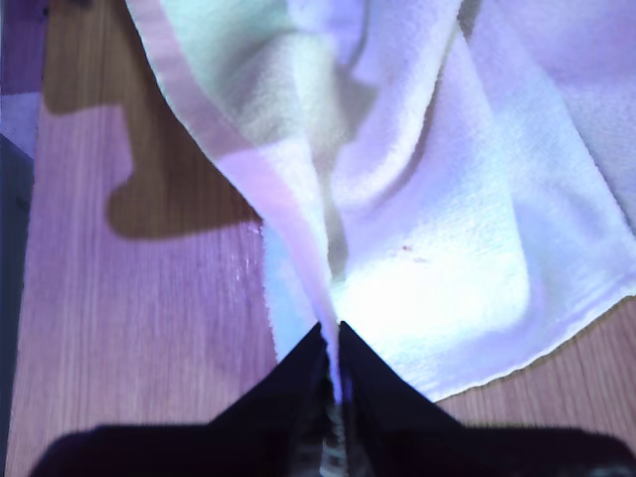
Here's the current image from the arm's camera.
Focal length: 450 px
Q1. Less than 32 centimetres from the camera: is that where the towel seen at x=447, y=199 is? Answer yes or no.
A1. yes

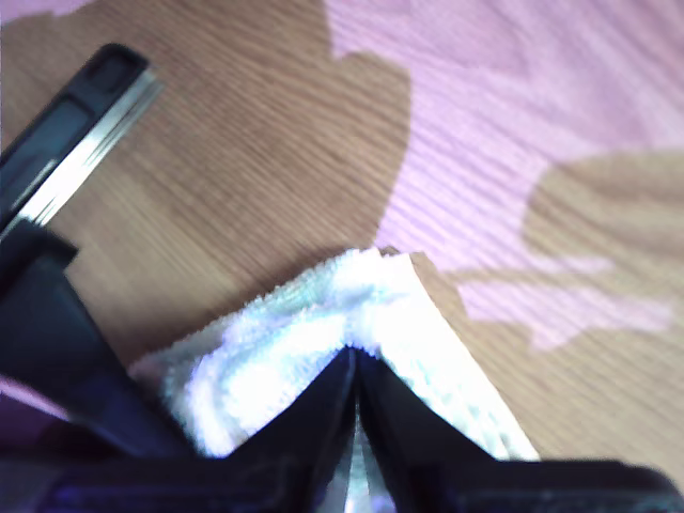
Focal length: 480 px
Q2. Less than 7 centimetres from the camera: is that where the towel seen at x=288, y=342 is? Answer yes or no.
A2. no

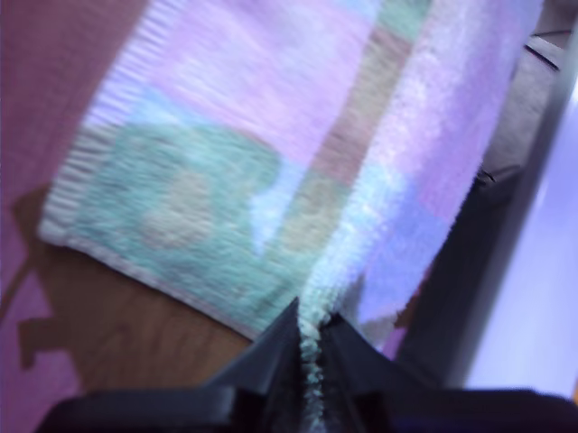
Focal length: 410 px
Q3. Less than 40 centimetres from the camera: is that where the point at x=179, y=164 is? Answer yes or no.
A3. yes

